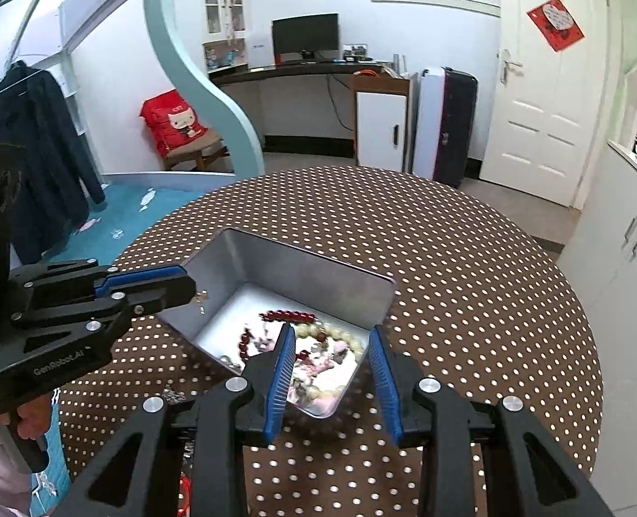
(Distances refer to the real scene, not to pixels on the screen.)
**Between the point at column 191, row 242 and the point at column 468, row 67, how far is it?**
Just about 201.3 centimetres.

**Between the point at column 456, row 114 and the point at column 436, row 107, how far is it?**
Just about 12.4 centimetres.

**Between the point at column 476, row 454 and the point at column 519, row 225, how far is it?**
Just about 175.4 centimetres.

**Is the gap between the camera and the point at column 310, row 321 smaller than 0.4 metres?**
Yes

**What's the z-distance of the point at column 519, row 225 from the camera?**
Estimated at 141.4 centimetres.

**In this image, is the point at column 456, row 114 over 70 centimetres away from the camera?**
Yes

